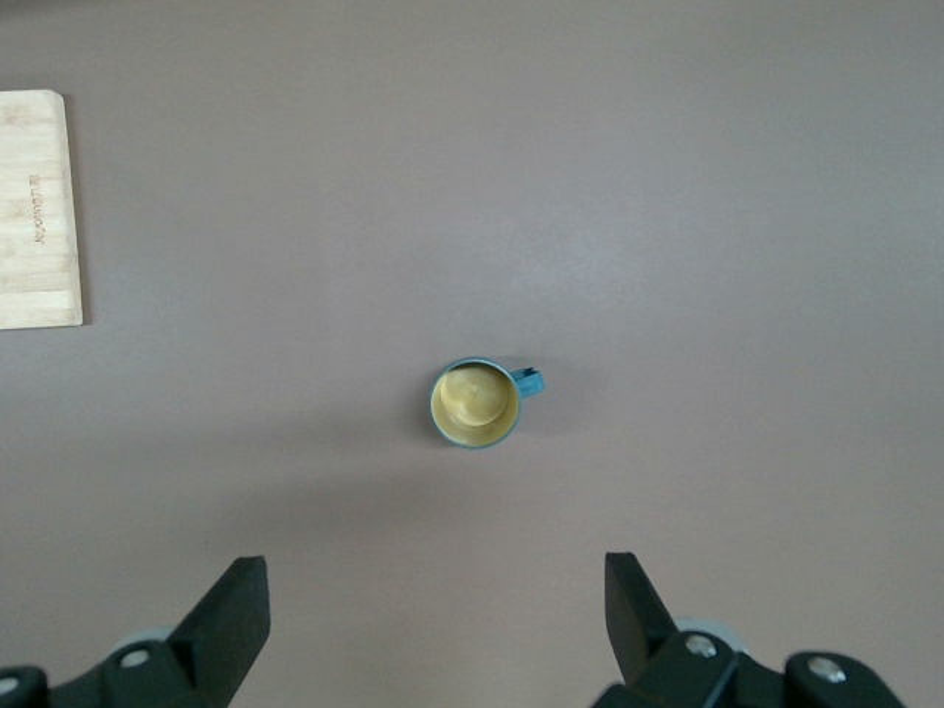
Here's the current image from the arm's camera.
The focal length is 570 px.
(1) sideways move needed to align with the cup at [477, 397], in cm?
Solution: The arm's lateral step to align the jaws with the cup at [477, 397] is 1.6cm to the right.
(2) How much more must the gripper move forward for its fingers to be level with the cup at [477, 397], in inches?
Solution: Looking down the gripper's axis, the fingertips are behind the cup at [477, 397] by 16.9in.
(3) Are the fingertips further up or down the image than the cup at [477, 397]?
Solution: The fingertips are further down in the image.
